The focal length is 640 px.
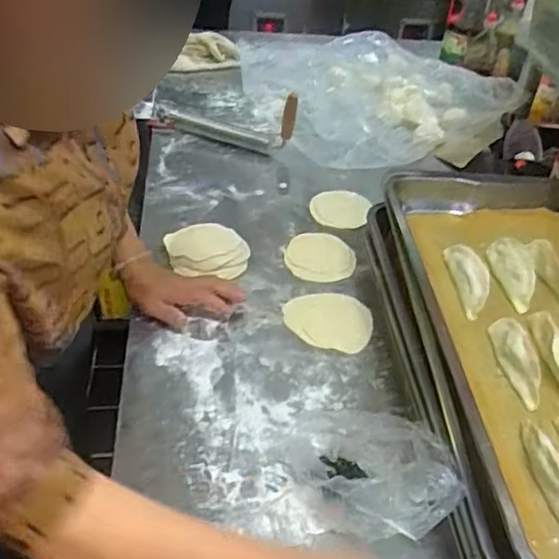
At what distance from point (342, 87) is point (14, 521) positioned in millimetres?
1094

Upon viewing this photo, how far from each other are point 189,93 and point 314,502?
976 mm

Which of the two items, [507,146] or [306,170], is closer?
[306,170]

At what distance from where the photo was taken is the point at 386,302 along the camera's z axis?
866 mm

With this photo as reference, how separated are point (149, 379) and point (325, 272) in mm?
308

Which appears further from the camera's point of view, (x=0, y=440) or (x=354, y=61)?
(x=354, y=61)

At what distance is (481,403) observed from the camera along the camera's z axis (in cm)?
67.7

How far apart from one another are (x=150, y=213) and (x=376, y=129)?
1.526ft

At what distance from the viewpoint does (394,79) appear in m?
1.36

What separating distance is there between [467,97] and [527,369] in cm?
77.4

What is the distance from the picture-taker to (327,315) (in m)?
0.86

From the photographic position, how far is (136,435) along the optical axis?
711 millimetres

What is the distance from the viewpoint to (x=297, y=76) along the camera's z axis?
1.39 m

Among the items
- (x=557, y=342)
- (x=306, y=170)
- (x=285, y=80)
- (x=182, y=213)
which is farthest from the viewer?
(x=285, y=80)

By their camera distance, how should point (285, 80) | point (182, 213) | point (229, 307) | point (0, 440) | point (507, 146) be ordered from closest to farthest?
point (0, 440), point (229, 307), point (182, 213), point (507, 146), point (285, 80)

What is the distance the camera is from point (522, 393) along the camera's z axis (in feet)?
2.17

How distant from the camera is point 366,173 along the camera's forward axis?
3.778ft

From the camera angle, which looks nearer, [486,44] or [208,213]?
[208,213]

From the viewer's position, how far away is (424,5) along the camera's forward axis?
2224 millimetres

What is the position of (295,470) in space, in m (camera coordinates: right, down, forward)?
(0.017, 0.204, 0.676)

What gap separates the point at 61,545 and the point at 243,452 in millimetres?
301

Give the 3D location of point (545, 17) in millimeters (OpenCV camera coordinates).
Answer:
(428, -423, 1007)

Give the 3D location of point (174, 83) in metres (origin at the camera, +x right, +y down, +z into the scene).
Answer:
(-0.223, -0.419, 1.376)
